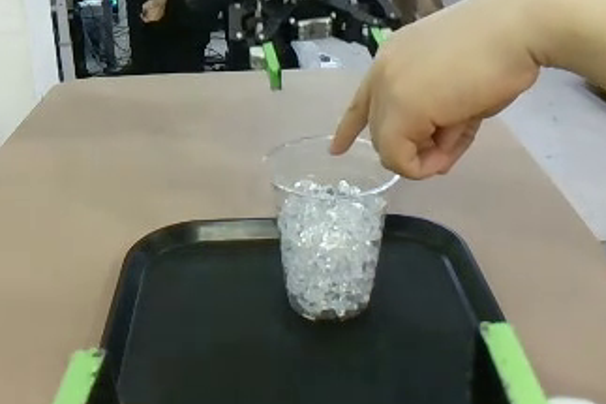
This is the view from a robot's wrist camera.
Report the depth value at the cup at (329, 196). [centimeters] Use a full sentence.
Looking through the camera, the cup at (329, 196) is about 38.3 centimeters away.
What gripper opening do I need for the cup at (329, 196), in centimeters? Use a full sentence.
The true width of the cup at (329, 196) is 6.3 centimeters.
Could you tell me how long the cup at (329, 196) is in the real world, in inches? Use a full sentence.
The object referred to as the cup at (329, 196) is roughly 4.7 inches long.
